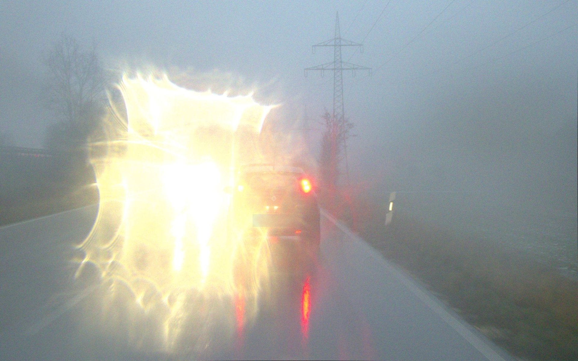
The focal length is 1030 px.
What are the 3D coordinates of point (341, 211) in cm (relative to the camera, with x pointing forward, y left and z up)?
(1731, -91, -57)

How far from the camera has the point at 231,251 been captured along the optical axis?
1731 centimetres

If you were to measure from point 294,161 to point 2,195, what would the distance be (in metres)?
8.30

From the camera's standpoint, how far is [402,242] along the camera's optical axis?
19276 mm

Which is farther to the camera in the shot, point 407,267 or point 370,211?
point 370,211

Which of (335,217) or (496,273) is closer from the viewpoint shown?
(496,273)

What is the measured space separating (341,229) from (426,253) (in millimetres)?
1497

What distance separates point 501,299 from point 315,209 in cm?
685

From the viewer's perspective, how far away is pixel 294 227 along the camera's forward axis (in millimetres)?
17312

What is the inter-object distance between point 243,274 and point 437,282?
15.2ft

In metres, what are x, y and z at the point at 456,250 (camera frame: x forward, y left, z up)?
(15.73, -2.59, -1.11)

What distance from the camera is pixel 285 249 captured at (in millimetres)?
17274

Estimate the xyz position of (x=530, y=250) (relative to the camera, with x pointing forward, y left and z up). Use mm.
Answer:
(15049, -3555, -1074)

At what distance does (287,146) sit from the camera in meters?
17.4

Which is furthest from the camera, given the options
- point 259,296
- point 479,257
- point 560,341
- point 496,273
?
point 259,296

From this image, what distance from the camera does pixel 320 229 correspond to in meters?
17.3

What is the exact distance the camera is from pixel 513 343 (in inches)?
352

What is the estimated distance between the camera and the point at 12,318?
33.0 ft

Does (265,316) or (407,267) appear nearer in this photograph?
(407,267)

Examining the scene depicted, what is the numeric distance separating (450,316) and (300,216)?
23.1ft

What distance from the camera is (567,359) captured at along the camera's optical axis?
7.92 metres

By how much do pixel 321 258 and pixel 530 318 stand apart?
7.81 meters

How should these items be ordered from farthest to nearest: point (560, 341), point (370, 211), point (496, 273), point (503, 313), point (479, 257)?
point (370, 211)
point (479, 257)
point (496, 273)
point (503, 313)
point (560, 341)
